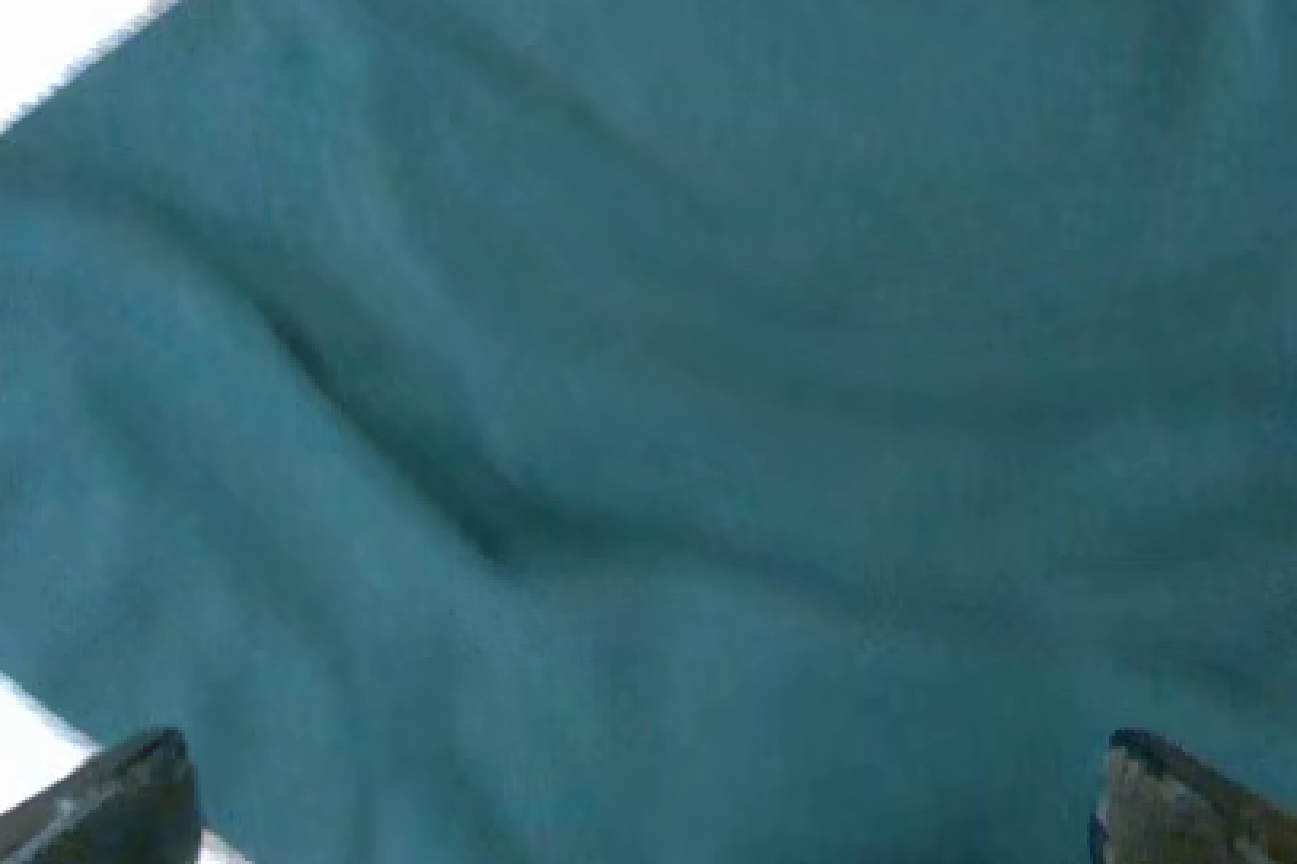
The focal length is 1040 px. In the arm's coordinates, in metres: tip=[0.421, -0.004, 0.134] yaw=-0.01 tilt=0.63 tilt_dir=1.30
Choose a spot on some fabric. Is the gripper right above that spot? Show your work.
Fabric: at (775, 333)
Going straight down, the gripper lands at: (530, 659)
Error right in the picture ≈ 0.059 m
Error up in the picture ≈ 0.080 m
Picture right, in the arm's axes = (cos(yaw), sin(yaw)) = (cos(-0.01), sin(-0.01)) = (1.000, -0.010)
Picture up, in the arm's axes = (-sin(yaw), cos(yaw)) = (0.010, 1.000)
Move = error right * picture right + error up * picture up = 0.059 * (1.000, -0.010) + 0.080 * (0.010, 1.000) = (0.060, 0.079) m
New position = tip + move = (0.421, -0.004) + (0.060, 0.079) = (0.481, 0.075) m
Length of the move = sqrt(0.060^2 + 0.079^2) = 0.099 m
Lined up (within 0.02 m)? 0.099 >= 0.02, so no
